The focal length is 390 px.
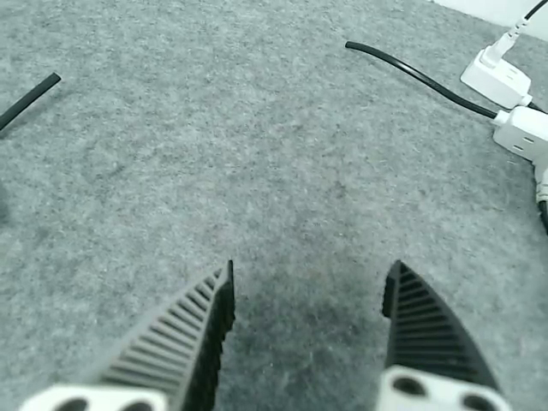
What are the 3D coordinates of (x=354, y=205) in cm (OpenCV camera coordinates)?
(4.9, -0.1, 23.2)

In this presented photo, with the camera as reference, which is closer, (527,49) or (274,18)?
(274,18)

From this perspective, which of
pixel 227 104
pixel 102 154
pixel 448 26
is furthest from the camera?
pixel 448 26

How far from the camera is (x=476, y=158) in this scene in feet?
0.925

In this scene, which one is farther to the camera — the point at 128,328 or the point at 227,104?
the point at 227,104

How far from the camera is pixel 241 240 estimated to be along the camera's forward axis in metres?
0.202

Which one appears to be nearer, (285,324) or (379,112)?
(285,324)

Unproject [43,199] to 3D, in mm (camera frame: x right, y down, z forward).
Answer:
(-111, -3, 189)

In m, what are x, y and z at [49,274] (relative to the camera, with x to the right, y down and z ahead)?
(-0.099, 0.030, 0.171)

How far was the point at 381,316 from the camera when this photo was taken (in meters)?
0.198

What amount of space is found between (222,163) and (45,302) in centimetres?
11.2

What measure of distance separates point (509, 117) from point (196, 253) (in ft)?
0.801

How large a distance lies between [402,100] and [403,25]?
0.351 ft

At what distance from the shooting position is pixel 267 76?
0.276m

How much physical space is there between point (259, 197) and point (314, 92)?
10.4cm

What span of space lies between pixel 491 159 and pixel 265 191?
0.180 meters

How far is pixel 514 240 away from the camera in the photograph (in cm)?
24.8

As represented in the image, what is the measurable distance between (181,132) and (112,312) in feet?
0.362

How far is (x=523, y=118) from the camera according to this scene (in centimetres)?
27.4

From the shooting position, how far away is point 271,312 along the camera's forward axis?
0.609 feet

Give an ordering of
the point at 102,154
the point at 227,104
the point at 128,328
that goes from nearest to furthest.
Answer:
the point at 128,328 < the point at 102,154 < the point at 227,104

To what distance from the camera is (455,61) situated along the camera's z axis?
346 mm

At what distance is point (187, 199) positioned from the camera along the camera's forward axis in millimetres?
207
